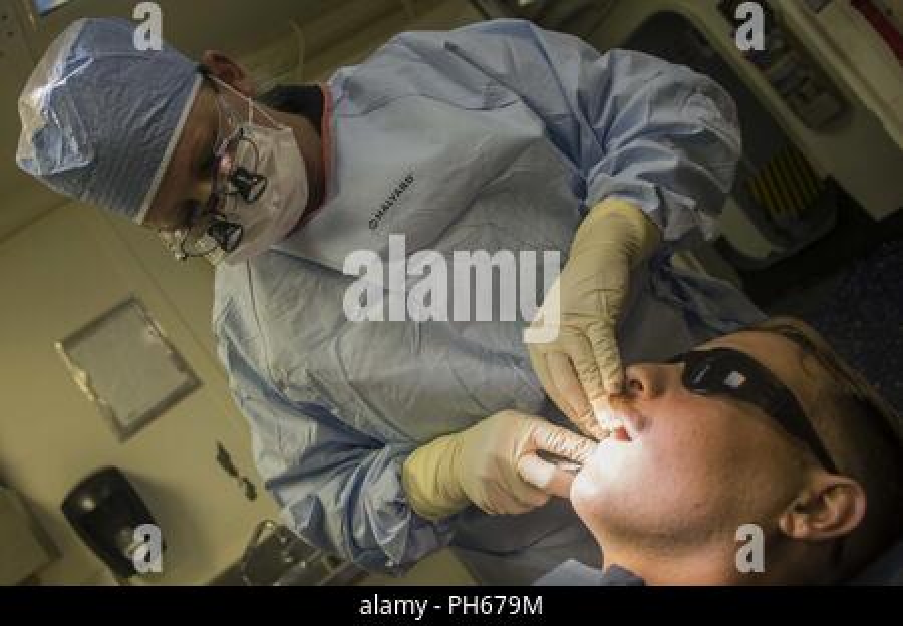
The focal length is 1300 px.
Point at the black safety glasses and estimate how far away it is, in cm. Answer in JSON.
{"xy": [751, 392], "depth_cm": 108.6}
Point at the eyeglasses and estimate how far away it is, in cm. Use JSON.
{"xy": [223, 193], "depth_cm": 121.8}
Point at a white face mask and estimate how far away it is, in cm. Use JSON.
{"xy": [277, 189], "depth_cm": 123.6}
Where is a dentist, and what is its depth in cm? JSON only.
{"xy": [464, 189], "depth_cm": 124.7}
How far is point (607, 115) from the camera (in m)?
1.323
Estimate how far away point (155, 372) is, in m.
1.522
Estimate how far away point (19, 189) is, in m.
1.505
